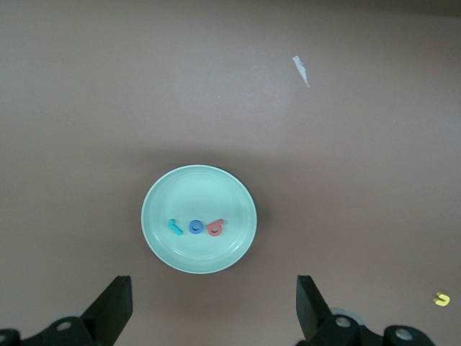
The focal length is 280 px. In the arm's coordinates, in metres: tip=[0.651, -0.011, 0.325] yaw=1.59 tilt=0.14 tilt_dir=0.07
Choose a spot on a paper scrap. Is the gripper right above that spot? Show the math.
Paper scrap: at (300, 69)
Going straight down, the gripper lands at: (225, 170)
Gap right in the picture ≈ 0.130 m
Gap up in the picture ≈ 0.164 m
Picture right, in the arm's axes = (cos(yaw), sin(yaw)) = (cos(1.59), sin(1.59)) = (-0.019, 1.000)
Picture up, in the arm's axes = (-sin(yaw), cos(yaw)) = (-1.000, -0.019)
Move = gap right · picture right + gap up · picture up = 0.130 · (-0.019, 1.000) + 0.164 · (-1.000, -0.019) = (-0.166, 0.127) m
New position = tip + move = (0.651, -0.011) + (-0.166, 0.127) = (0.485, 0.116) m
Distance to move = √((-0.166)² + 0.127²) = 0.209 m
Lined up (within 0.02 m)? 0.209 ≥ 0.02, so no
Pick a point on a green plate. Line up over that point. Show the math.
Green plate: at (198, 194)
Going straight down, the gripper lands at: (225, 170)
Gap right in the picture ≈ -0.049 m
Gap up in the picture ≈ -0.044 m
Picture right, in the arm's axes = (cos(yaw), sin(yaw)) = (cos(1.59), sin(1.59)) = (-0.019, 1.000)
Picture up, in the arm's axes = (-sin(yaw), cos(yaw)) = (-1.000, -0.019)
Move = gap right · picture right + gap up · picture up = -0.049 · (-0.019, 1.000) + (-0.044) · (-1.000, -0.019) = (0.045, -0.048) m
New position = tip + move = (0.651, -0.011) + (0.045, -0.048) = (0.696, -0.059) m
Distance to move = √(0.045² + (-0.048)²) = 0.066 m
Already lined up (within 0.02 m)? 0.066 ≥ 0.02, so no
